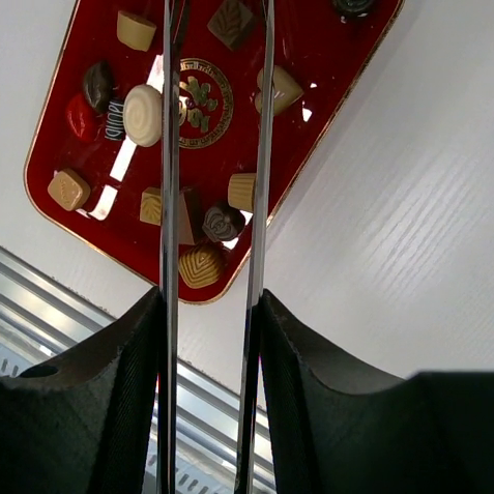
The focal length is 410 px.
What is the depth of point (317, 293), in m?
0.28
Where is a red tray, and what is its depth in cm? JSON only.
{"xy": [325, 49], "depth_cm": 22.8}
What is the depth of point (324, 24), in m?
0.22
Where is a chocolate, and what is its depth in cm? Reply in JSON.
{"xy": [97, 80], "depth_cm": 25.9}
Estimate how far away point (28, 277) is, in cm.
34.0
